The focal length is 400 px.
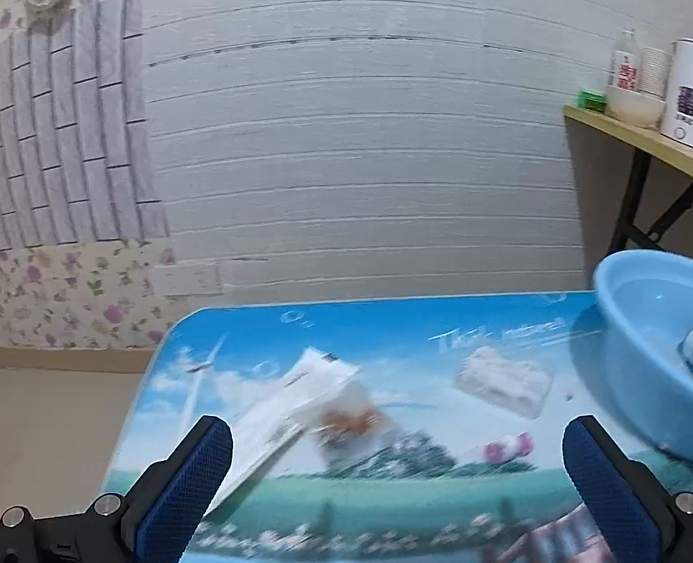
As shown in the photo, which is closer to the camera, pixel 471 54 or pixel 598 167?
pixel 471 54

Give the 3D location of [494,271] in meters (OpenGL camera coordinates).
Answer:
(0.369, 0.027, -0.938)

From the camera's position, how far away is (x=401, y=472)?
0.249 meters

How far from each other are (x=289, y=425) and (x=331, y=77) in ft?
2.169

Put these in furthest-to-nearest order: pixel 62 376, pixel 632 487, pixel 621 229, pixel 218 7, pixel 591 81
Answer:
1. pixel 62 376
2. pixel 621 229
3. pixel 591 81
4. pixel 218 7
5. pixel 632 487

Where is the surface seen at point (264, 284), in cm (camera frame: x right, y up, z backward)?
(-20.0, -0.5, -95.3)

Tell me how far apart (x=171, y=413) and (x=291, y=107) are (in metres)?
0.630

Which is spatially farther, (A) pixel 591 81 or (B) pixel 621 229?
(B) pixel 621 229

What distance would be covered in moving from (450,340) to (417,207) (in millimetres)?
529

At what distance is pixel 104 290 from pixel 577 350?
1.104 m

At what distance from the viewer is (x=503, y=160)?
786 millimetres

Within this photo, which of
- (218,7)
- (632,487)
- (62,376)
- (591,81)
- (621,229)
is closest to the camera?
(632,487)

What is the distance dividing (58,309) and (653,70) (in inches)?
67.01

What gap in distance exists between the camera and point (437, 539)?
0.202 m

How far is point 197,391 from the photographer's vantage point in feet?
1.067

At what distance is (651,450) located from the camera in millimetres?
228

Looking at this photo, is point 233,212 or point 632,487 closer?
point 632,487

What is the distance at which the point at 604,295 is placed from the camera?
0.850 feet

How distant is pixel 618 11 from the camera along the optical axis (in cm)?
56.6

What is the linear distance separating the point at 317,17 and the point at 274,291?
633mm

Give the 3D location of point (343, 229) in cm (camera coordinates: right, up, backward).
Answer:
(-0.8, 11.6, -87.8)

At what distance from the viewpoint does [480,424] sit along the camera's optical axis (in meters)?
0.280

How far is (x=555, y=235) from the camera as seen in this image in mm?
882
